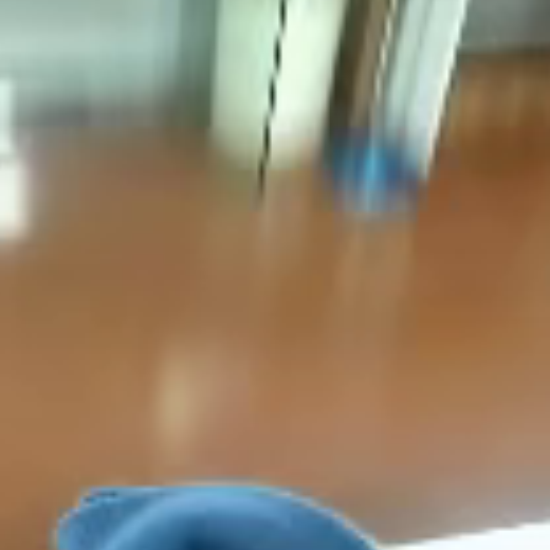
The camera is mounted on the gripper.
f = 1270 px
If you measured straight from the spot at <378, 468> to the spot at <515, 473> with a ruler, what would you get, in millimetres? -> roughly 121 mm
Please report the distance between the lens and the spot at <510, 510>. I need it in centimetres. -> Roughly 108.6 cm from the viewpoint.
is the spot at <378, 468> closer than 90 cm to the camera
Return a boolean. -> false
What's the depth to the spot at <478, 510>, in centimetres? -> About 108.1 cm.
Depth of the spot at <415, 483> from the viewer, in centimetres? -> Estimated at 110.6 cm.
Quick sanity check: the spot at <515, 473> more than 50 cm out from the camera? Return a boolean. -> true
